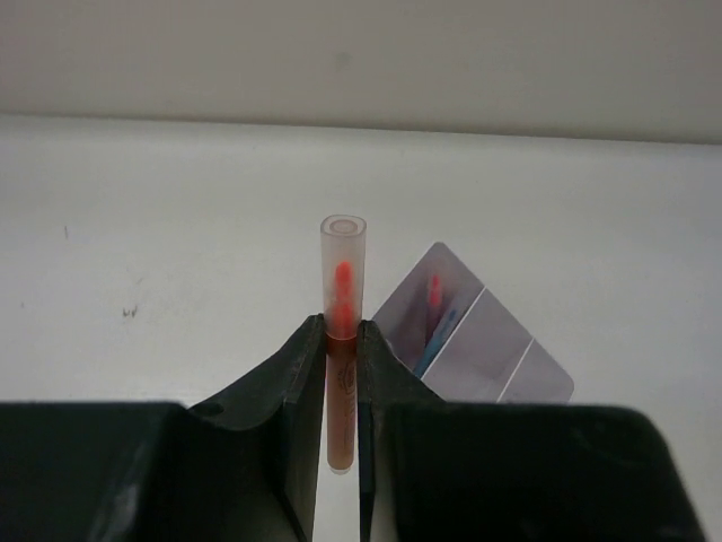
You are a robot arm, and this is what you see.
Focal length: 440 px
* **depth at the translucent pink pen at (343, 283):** 132 mm
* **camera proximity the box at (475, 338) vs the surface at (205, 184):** The box at (475, 338)
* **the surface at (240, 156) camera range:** 557 mm
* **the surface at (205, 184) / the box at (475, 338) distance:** 365 mm
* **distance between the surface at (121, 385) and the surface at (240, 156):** 308 mm
